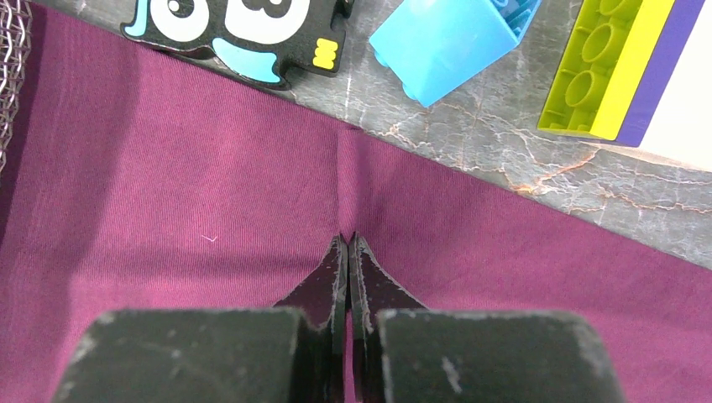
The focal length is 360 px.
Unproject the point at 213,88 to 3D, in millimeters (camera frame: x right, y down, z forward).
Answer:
(-52, -42, 134)

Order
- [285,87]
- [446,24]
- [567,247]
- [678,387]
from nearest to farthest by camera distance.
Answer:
1. [446,24]
2. [285,87]
3. [567,247]
4. [678,387]

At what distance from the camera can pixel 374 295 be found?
86 mm

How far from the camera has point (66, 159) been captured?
135 mm

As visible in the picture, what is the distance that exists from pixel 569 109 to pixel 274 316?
5.86 inches

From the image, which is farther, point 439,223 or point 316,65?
point 439,223

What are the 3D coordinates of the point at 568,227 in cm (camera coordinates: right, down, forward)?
(9.4, 1.1, 15.9)

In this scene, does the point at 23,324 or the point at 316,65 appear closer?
the point at 316,65

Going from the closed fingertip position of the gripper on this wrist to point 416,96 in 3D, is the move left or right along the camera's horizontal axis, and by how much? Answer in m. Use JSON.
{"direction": "right", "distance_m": 0.024}

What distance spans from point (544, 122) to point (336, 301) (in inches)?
4.65

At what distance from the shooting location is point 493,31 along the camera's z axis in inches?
4.03

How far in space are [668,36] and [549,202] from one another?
7.0 centimetres

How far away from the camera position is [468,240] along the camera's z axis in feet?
0.509

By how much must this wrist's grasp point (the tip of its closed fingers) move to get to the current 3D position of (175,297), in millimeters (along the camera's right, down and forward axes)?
(-73, 23, 1)

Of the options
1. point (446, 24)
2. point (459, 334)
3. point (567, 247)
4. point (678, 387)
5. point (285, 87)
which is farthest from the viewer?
point (678, 387)

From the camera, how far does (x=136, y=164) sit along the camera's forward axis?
13.8cm

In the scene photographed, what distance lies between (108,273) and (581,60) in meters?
0.205

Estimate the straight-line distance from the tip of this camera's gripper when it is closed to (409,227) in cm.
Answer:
2.6

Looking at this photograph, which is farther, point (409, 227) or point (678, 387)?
point (678, 387)

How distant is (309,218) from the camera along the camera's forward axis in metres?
0.148

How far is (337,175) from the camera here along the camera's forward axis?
14.5 cm

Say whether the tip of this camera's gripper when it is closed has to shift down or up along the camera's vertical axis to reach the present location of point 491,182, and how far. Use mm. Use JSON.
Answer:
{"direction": "up", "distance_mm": 25}

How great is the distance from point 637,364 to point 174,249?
0.742 feet

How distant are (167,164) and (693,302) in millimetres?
245

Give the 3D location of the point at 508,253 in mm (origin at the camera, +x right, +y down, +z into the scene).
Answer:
(68, 22, 159)

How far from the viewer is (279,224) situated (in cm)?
14.7

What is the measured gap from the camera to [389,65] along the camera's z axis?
0.416 feet
